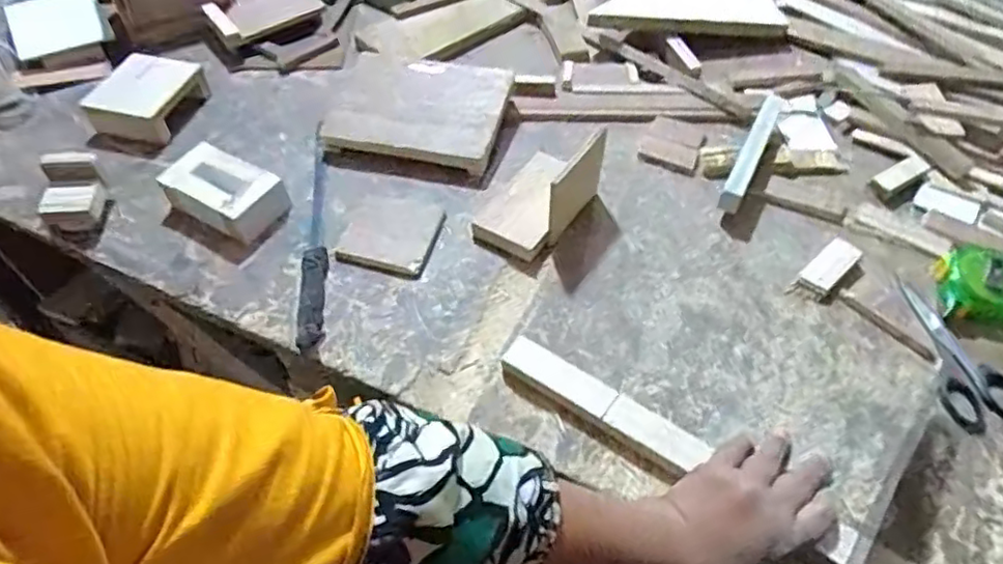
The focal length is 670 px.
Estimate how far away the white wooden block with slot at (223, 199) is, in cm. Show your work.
Edges: (169, 166), (278, 220)
Real span across the view: about 12.0 cm
Span in the image = sqrt((278 - 169)^2 + (220 - 166)^2) = 122 px
Distance = focal length * real span / span in the image = 670 * 12.0 / 122 = 65.9 cm
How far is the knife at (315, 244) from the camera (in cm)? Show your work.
Edges: (321, 123), (304, 352)
Real span across the view: about 22.1 cm
Span in the image = sqrt((321 - 304)^2 + (352 - 123)^2) = 230 px
Distance = focal length * real span / span in the image = 670 * 22.1 / 230 = 64.4 cm
